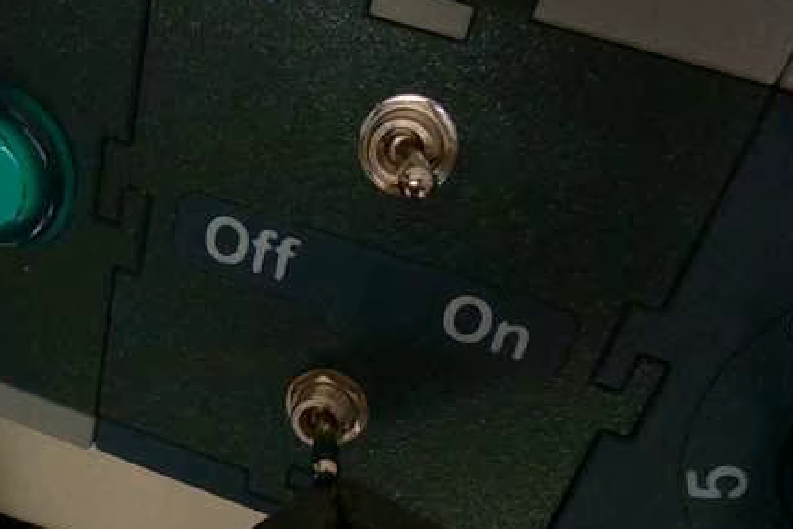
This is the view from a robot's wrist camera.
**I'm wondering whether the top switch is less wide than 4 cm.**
yes

